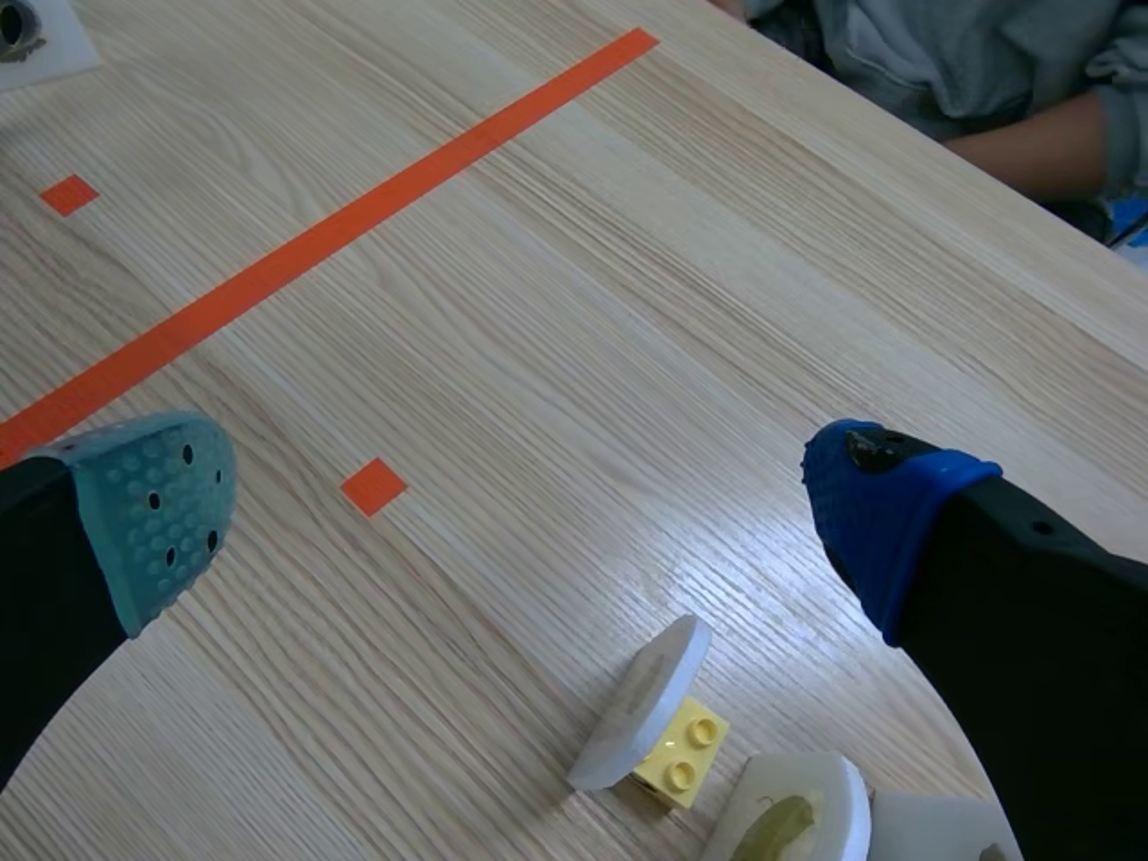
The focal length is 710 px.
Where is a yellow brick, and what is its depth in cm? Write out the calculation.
Pixel: (682, 750)
Endpoints: (657, 795), (713, 714)
Apparent span = √((713 − 657)² + (795 − 714)²) = 98 px
Real span ≈ 3.3 cm
Depth = focal length × real span / apparent span = 710 × 3.3 / 98 = 23.9 cm
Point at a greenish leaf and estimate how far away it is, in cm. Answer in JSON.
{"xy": [788, 826], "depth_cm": 20.0}
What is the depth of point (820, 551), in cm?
30.0
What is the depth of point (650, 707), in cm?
18.6
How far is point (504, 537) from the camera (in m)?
0.286
